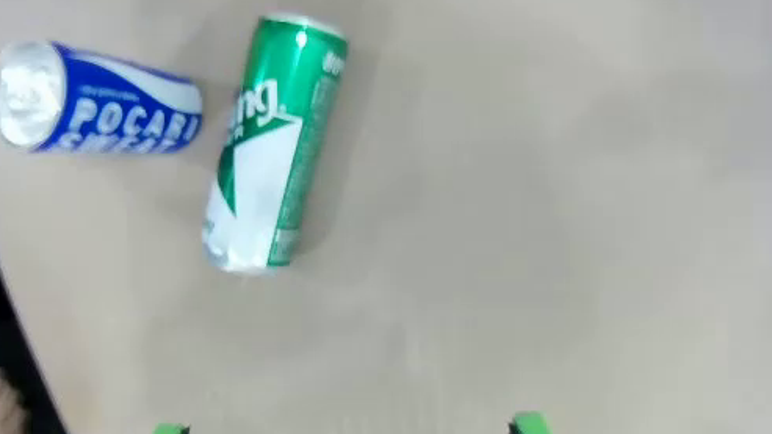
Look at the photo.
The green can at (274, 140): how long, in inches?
I'd say 5.3 inches.
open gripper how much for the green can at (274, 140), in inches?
roughly 1.9 inches
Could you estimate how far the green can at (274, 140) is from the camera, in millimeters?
Looks like 277 millimeters.
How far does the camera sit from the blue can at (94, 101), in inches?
Around 9.1 inches.
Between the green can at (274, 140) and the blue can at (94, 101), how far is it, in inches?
Close to 3.6 inches.
